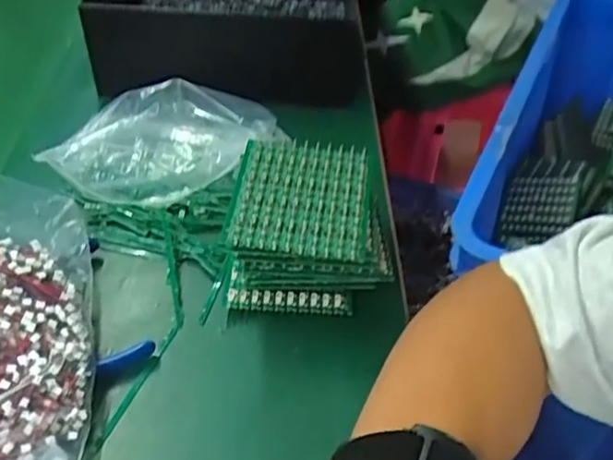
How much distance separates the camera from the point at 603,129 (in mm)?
903

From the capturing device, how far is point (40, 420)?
1.034 feet

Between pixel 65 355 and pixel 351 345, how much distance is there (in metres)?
0.167

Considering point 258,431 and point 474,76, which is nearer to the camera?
point 258,431

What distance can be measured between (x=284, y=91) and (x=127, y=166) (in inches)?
13.12

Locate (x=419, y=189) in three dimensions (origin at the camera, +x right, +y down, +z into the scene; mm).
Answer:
(191, -68, 1043)

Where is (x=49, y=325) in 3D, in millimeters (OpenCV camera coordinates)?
(-139, 52, 333)

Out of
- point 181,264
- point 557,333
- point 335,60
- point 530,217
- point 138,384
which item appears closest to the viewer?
point 557,333

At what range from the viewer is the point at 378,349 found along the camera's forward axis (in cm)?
38.3

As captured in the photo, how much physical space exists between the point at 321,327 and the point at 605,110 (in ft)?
2.368

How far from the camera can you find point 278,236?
1.167 feet

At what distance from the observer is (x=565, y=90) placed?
88.0cm

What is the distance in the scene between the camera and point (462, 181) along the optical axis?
6.702 ft

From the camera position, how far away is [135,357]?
36.0 centimetres

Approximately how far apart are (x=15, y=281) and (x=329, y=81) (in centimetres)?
46.2

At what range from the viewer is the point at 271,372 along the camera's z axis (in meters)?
0.367

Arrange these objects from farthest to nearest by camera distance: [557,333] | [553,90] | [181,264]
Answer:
1. [553,90]
2. [181,264]
3. [557,333]

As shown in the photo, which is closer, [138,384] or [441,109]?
[138,384]

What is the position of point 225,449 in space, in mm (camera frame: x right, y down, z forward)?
(-43, 115, 325)

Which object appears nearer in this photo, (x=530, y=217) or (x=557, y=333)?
(x=557, y=333)

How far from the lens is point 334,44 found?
0.605 metres

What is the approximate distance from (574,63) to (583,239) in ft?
2.181

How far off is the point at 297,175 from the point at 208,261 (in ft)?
0.296
